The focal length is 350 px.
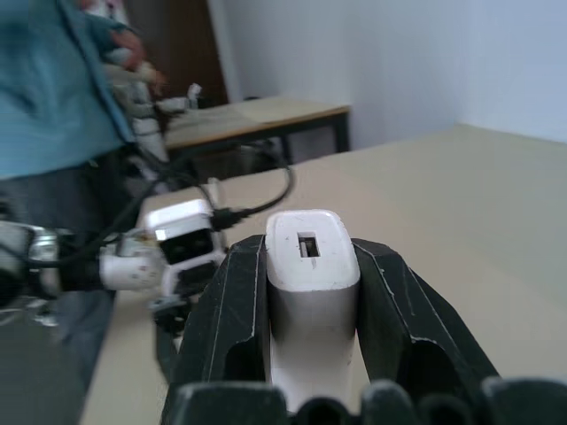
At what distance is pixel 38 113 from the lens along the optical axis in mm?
794

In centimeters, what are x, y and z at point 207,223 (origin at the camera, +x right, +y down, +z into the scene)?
(-5.6, 0.9, 27.3)

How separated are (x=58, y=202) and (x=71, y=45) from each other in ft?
1.261

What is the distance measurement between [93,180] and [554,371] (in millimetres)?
952

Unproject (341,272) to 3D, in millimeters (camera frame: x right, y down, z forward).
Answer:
(14, 14, 79)

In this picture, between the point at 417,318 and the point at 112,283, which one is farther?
the point at 112,283

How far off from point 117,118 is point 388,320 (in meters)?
1.020

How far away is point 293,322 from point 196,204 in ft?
0.675

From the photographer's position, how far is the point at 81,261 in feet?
1.113

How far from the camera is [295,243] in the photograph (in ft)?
0.291

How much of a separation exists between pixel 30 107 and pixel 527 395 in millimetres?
989

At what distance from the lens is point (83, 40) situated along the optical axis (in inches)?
34.17

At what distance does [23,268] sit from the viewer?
32.1 centimetres

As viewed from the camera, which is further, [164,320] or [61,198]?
[61,198]

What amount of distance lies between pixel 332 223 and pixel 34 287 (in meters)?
0.350

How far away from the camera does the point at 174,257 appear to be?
0.280m

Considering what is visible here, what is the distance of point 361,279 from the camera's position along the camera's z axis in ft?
0.263

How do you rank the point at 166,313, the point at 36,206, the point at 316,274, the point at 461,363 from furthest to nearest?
the point at 36,206 > the point at 166,313 > the point at 316,274 > the point at 461,363

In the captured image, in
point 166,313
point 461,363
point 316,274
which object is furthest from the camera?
point 166,313

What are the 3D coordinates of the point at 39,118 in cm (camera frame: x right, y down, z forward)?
(-55.4, -21.6, 79.6)

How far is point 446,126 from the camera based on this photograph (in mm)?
973

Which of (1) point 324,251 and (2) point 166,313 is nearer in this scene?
(1) point 324,251

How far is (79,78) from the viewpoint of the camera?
84.7cm
